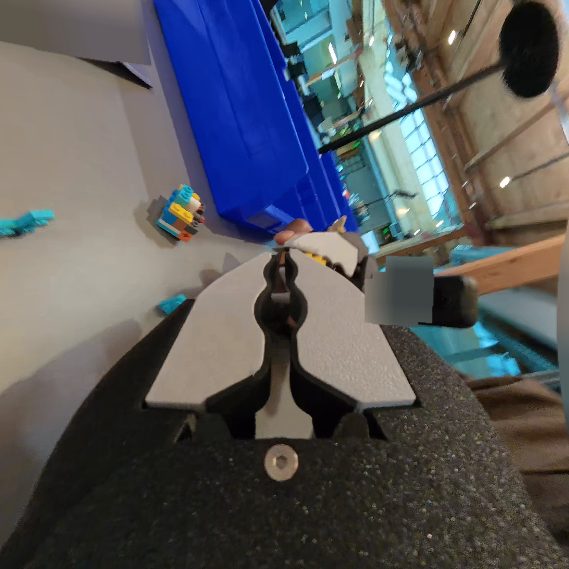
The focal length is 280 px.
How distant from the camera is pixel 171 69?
28.7 cm

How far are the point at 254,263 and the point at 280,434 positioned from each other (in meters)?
0.204

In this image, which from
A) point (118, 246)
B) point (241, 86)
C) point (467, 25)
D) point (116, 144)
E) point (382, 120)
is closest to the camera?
point (118, 246)

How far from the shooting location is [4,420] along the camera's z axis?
0.095 metres

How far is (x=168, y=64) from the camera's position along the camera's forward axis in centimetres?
28.3

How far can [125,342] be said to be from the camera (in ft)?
0.473

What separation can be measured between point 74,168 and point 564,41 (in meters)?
4.198

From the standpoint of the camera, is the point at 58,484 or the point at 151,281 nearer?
the point at 58,484

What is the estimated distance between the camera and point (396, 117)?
1450 mm

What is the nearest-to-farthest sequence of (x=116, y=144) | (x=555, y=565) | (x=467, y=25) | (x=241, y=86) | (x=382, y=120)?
(x=555, y=565)
(x=116, y=144)
(x=241, y=86)
(x=382, y=120)
(x=467, y=25)

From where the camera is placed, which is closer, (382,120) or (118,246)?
(118,246)

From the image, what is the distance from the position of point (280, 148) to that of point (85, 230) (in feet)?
0.561

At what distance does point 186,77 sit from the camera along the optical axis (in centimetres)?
28.2

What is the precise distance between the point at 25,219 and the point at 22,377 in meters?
0.060

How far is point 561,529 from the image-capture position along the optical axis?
0.710 feet

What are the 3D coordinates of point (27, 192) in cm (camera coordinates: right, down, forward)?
(-11.5, -4.1, 12.1)

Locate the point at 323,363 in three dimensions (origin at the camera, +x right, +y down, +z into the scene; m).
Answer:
(0.010, 0.021, 0.074)

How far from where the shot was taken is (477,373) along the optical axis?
4702 millimetres

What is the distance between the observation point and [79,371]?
120mm

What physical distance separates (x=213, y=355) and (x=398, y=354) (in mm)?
50

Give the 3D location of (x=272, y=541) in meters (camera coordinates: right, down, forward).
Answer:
(-0.002, 0.038, 0.043)

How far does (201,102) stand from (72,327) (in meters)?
0.257

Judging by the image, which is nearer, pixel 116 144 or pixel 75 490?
pixel 75 490
